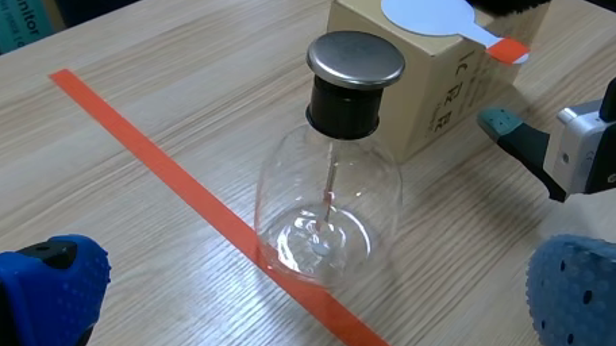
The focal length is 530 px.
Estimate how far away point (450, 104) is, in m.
0.426
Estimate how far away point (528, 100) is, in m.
0.496
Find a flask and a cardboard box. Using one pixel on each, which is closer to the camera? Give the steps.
Flask: at (328, 202), depth ≈ 31.7 cm
Cardboard box: at (451, 77), depth ≈ 39.4 cm
Compare the depths: 31.7 < 39.4
Closer to the camera: flask
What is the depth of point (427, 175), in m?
0.431
